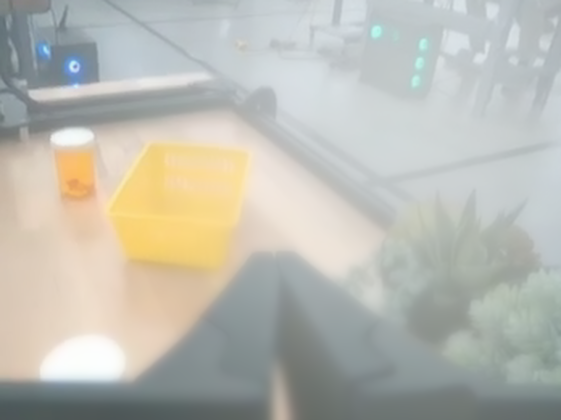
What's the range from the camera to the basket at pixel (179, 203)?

0.55 m

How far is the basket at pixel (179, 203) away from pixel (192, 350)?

0.49 m

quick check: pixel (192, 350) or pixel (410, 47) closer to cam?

pixel (192, 350)

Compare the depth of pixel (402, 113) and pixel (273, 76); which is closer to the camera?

pixel (402, 113)

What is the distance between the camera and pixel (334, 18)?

4.81 m

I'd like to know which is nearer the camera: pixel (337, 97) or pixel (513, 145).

pixel (513, 145)

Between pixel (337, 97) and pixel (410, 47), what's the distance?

0.60 m

